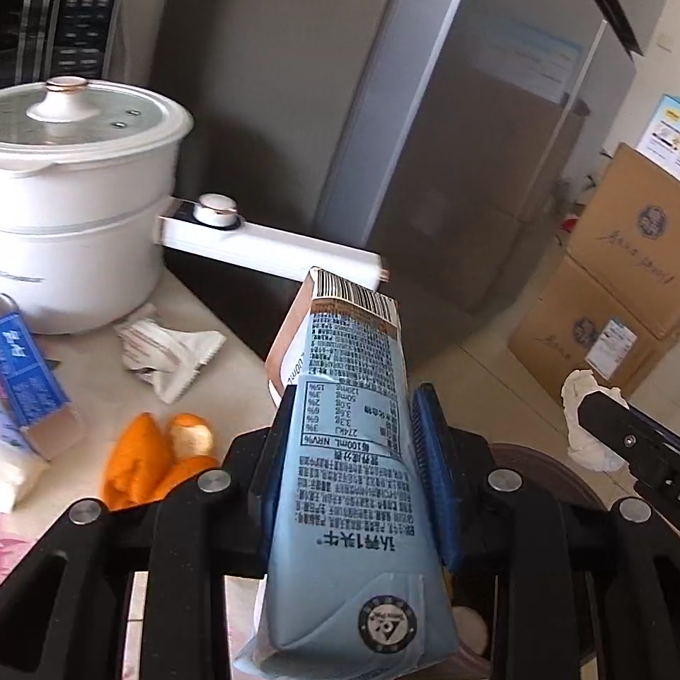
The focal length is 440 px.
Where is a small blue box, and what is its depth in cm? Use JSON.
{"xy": [22, 369], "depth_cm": 23.2}
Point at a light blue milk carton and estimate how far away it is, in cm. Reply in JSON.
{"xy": [352, 490], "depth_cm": 8.0}
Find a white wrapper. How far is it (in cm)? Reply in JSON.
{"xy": [171, 352], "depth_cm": 34.2}
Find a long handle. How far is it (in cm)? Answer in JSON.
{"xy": [270, 249], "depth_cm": 37.4}
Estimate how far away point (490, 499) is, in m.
0.074
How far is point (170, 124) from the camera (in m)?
0.326
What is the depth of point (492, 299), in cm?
99.9
